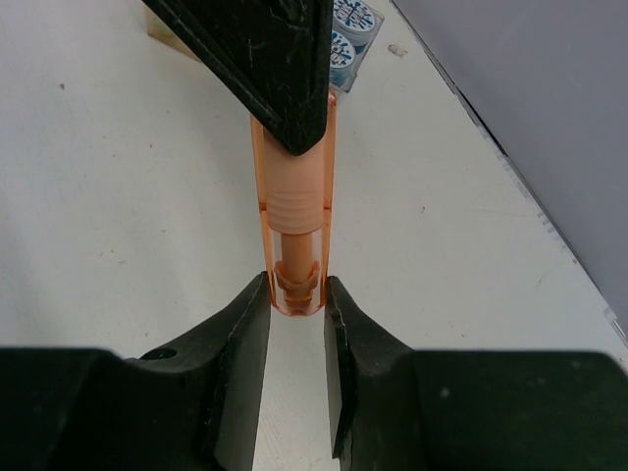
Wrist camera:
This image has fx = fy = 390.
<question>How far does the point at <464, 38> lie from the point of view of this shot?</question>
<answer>56.9 cm.</answer>
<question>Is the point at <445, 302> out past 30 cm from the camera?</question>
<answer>Yes.</answer>
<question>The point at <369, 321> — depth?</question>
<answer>9.6 cm.</answer>
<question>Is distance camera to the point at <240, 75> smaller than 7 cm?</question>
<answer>No.</answer>
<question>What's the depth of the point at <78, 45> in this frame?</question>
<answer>40.6 cm.</answer>
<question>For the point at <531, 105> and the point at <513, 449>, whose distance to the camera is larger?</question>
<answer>The point at <531, 105>.</answer>
